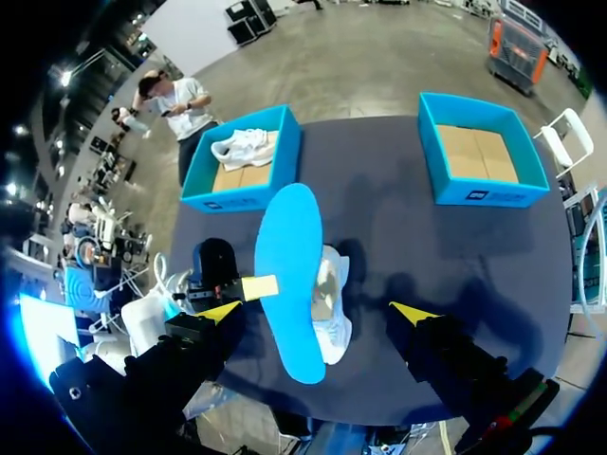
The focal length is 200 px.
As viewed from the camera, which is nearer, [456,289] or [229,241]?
[456,289]

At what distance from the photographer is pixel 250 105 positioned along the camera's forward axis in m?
2.01

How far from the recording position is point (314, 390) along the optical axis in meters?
0.43

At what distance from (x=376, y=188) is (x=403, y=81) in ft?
6.35

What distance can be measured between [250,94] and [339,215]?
2577 millimetres

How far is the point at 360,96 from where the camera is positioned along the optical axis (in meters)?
1.60

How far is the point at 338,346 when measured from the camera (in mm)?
397

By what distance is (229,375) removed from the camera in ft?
1.66

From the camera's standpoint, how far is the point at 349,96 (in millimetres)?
1632

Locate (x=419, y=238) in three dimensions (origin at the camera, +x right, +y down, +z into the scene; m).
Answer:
(0.262, 0.013, 0.462)

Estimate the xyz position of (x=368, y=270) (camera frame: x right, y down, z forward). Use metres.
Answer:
(0.129, 0.094, 0.481)

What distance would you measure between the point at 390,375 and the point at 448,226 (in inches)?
16.52

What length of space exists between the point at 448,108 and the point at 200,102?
1.66 metres

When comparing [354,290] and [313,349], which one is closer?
[313,349]

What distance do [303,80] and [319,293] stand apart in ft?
8.06

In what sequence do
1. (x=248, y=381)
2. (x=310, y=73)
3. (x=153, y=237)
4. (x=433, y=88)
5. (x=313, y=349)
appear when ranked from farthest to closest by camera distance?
(x=153, y=237) → (x=310, y=73) → (x=433, y=88) → (x=248, y=381) → (x=313, y=349)

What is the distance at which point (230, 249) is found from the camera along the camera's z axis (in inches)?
11.53

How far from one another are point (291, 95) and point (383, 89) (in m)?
1.01

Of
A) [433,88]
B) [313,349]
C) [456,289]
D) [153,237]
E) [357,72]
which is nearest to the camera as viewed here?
[313,349]

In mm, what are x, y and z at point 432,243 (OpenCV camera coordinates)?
(296, 26, 448)

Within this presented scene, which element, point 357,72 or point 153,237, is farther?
point 153,237

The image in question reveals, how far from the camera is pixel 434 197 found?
0.46 meters

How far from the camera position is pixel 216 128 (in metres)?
0.60
